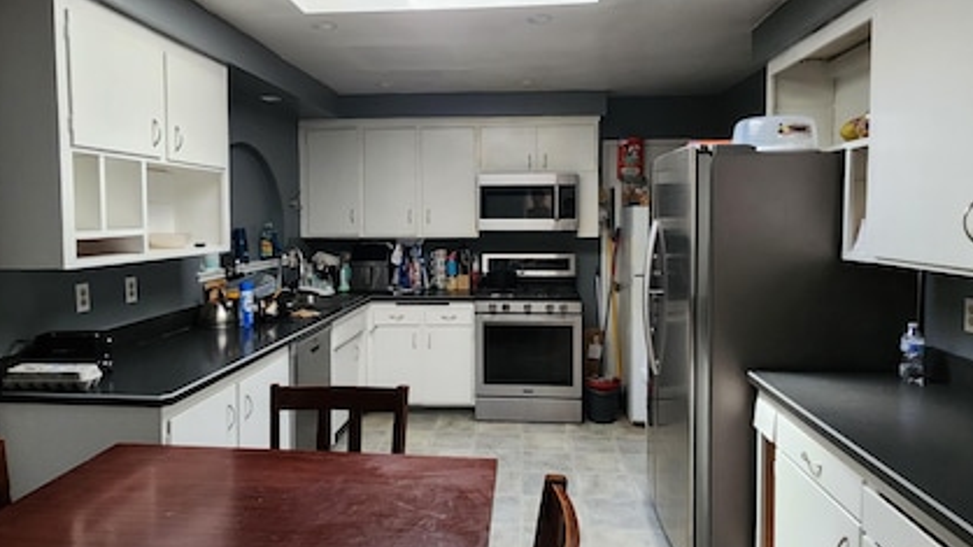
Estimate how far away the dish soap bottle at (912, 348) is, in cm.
215.6
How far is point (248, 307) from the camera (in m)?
3.383
